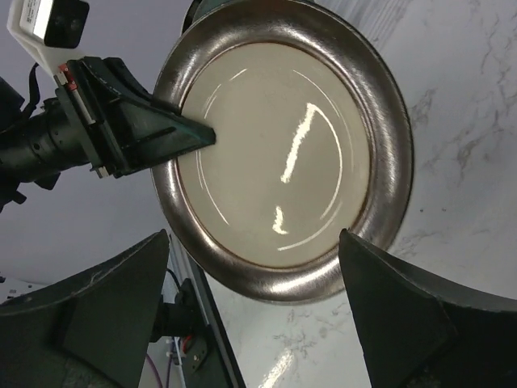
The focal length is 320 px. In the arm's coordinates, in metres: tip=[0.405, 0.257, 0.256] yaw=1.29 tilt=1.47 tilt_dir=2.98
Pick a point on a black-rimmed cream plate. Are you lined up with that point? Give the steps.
Black-rimmed cream plate: pixel (309, 159)
Spot straight below the gripper: (459, 306)
Error right in the picture ≈ -0.005 m
Error up in the picture ≈ 0.079 m
Picture right, in the arm's axes = (cos(yaw), sin(yaw)) = (cos(1.29), sin(1.29)) = (0.277, 0.961)
Picture up, in the arm's axes = (-sin(yaw), cos(yaw)) = (-0.961, 0.277)
Move = error right * picture right + error up * picture up = -0.005 * (0.277, 0.961) + 0.079 * (-0.961, 0.277) = (-0.077, 0.017) m
New position = tip + move = (0.405, 0.257) + (-0.077, 0.017) = (0.328, 0.274) m
Length of the move = sqrt((-0.077)^2 + 0.017^2) = 0.079 m
Lined up (within 0.02 m)? 0.079 >= 0.02, so no
